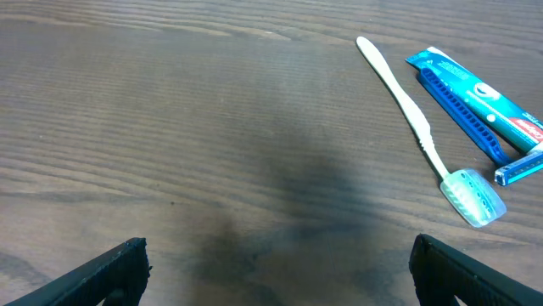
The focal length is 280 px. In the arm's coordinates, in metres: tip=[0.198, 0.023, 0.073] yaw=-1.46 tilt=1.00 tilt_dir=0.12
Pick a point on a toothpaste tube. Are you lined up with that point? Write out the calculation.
Toothpaste tube: pixel (515, 124)
Spot straight below the gripper: (272, 280)
Gap right in the image: about 0.178 m
Gap up in the image: about 0.103 m
Image right, in the arm's axes = (cos(yaw), sin(yaw)) = (cos(-1.46), sin(-1.46)) = (0.111, -0.994)
Image up, in the arm's axes = (-sin(yaw), cos(yaw)) = (0.994, 0.111)
Move = gap right * image right + gap up * image up = 0.178 * (0.111, -0.994) + 0.103 * (0.994, 0.111) = (0.122, -0.165) m
Goal = tip + move = (0.198, 0.023) + (0.122, -0.165) = (0.320, -0.142) m
Distance to move = sqrt(0.122^2 + (-0.165)^2) = 0.205 m
Lined up (within 0.02 m)? 0.205 >= 0.02, so no
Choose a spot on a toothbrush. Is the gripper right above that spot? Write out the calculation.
Toothbrush: pixel (468, 191)
Spot straight below the gripper: (272, 280)
Gap right in the image: about 0.130 m
Gap up in the image: about 0.052 m
Image right, in the arm's axes = (cos(yaw), sin(yaw)) = (cos(-1.46), sin(-1.46)) = (0.111, -0.994)
Image up, in the arm's axes = (-sin(yaw), cos(yaw)) = (0.994, 0.111)
Move = gap right * image right + gap up * image up = 0.130 * (0.111, -0.994) + 0.052 * (0.994, 0.111) = (0.066, -0.123) m
Goal = tip + move = (0.198, 0.023) + (0.066, -0.123) = (0.264, -0.100) m
Distance to move = sqrt(0.066^2 + (-0.123)^2) = 0.140 m
Lined up (within 0.02 m)? 0.140 >= 0.02, so no
